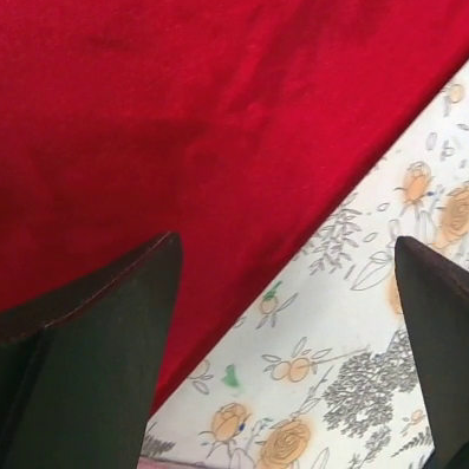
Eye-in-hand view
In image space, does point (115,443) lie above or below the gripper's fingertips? Below.
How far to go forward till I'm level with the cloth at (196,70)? Approximately 0.051 metres.
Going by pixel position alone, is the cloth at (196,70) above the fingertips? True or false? True.
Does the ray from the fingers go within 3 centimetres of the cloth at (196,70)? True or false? False.
